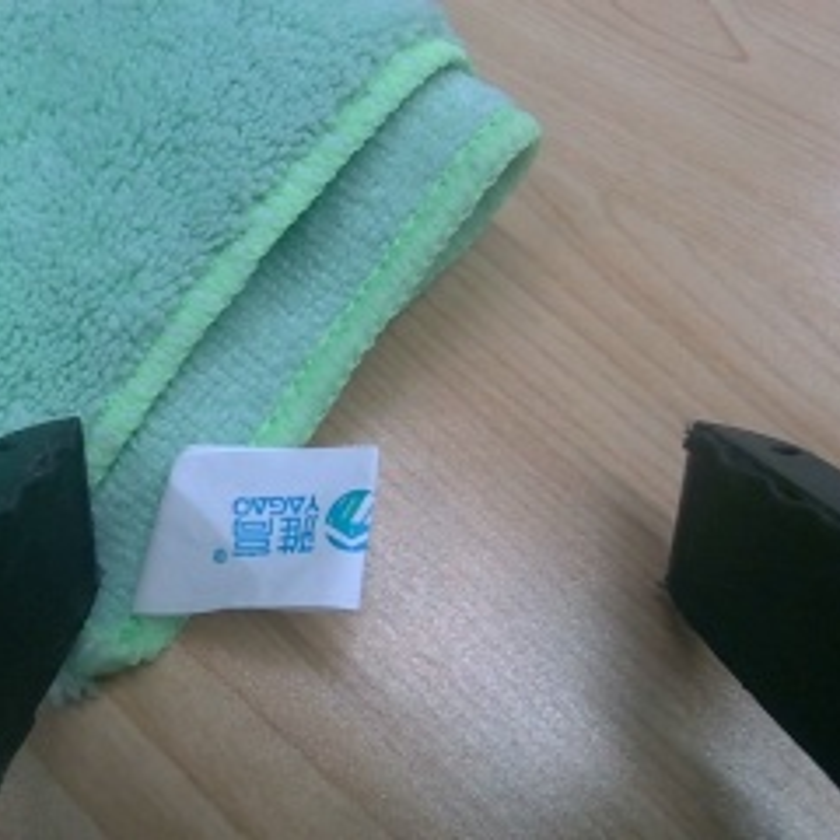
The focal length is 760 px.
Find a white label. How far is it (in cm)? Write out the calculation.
Pixel: (260, 544)
Edge pixels: (155, 532), (369, 532)
Size in the image = 369 − 155 = 214 px
True size ≈ 2.4 cm
Depth = focal length × true size / size in the image = 760 × 2.4 / 214 = 8.5 cm
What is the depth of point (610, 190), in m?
0.134
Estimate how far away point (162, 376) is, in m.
0.088
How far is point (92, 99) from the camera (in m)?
0.112
